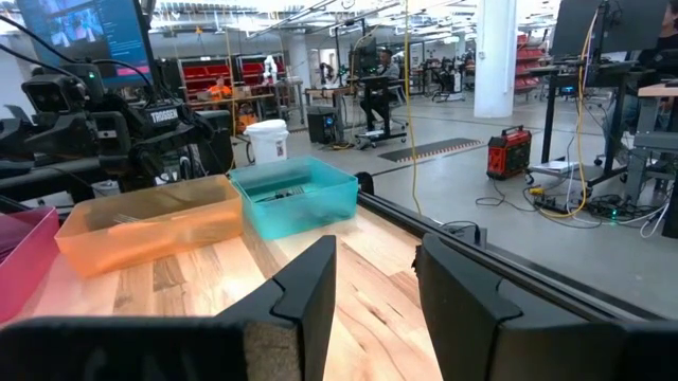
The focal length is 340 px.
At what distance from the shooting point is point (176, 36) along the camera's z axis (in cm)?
468.4

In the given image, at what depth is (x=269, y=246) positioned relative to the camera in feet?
1.676

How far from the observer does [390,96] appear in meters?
4.922

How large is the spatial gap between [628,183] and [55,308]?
316.6 cm

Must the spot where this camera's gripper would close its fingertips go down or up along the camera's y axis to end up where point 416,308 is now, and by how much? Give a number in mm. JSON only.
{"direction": "down", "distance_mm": 101}

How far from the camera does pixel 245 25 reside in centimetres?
502.8

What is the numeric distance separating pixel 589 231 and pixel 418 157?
91.15 inches

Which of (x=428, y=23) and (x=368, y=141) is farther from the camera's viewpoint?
(x=428, y=23)

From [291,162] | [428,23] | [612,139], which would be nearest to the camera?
[291,162]

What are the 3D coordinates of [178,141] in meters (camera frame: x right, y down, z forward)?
(-0.345, -0.108, 0.716)

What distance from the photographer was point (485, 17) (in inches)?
189.81

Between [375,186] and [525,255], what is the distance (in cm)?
160.8

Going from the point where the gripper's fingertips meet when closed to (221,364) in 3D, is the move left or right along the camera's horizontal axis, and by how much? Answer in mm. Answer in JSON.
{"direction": "left", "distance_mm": 23}

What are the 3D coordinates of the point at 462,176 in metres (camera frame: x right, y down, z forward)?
(1.212, -0.170, 3.492)

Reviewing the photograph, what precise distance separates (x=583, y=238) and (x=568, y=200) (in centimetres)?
58.8

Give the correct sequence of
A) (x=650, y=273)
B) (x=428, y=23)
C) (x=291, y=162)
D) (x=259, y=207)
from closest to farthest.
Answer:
(x=259, y=207)
(x=291, y=162)
(x=650, y=273)
(x=428, y=23)

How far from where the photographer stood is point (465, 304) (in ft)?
0.229

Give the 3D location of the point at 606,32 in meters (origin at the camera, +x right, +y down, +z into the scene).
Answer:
(1.833, -1.120, 2.365)

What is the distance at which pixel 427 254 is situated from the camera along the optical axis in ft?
0.299

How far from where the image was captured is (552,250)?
2049mm

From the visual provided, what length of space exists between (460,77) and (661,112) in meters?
3.667

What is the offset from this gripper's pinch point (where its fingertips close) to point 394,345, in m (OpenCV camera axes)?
(0.036, 0.119, 0.200)

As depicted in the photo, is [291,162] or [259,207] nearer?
[259,207]

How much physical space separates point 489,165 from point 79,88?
3.461 m

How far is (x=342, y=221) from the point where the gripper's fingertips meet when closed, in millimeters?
468

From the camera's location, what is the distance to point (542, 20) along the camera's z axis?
4981 mm

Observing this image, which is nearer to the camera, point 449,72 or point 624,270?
point 624,270
